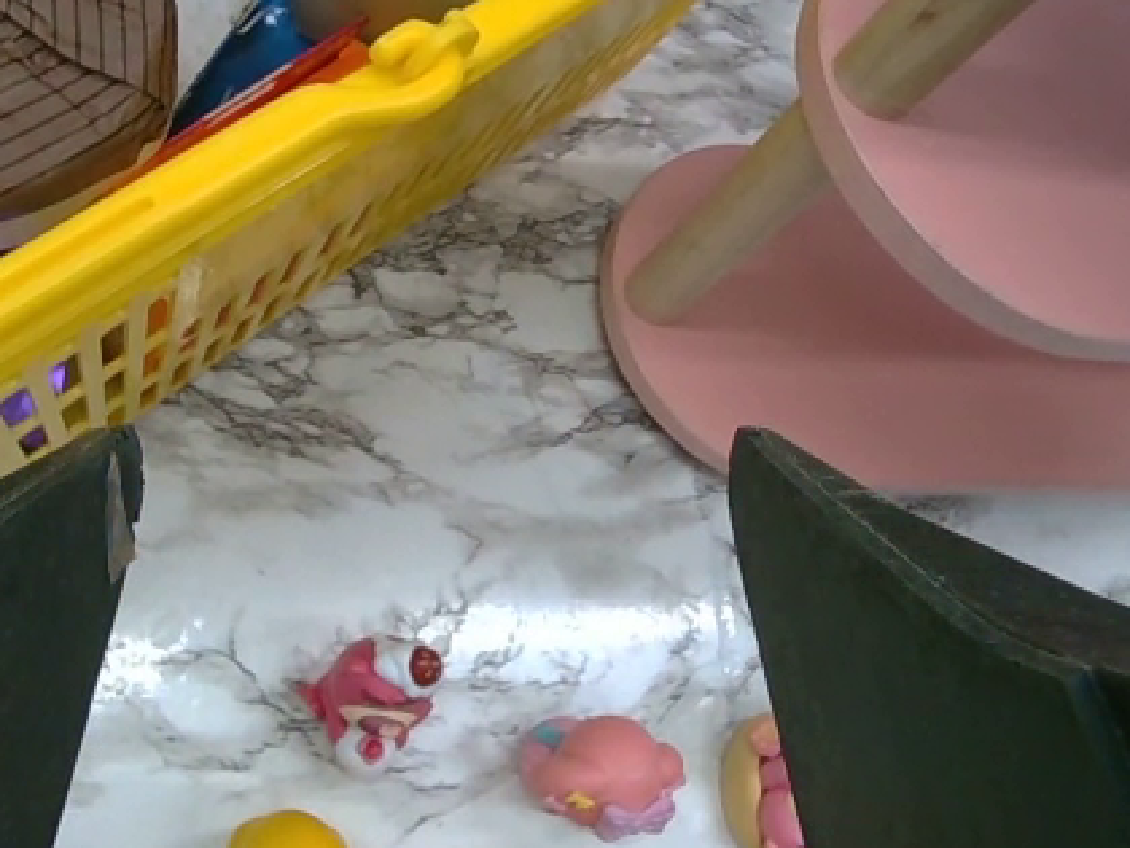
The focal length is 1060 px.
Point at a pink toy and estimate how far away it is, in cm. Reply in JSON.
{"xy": [595, 771], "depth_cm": 37.0}
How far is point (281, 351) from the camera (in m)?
0.455
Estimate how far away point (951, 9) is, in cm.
30.1
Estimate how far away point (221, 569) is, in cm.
41.3
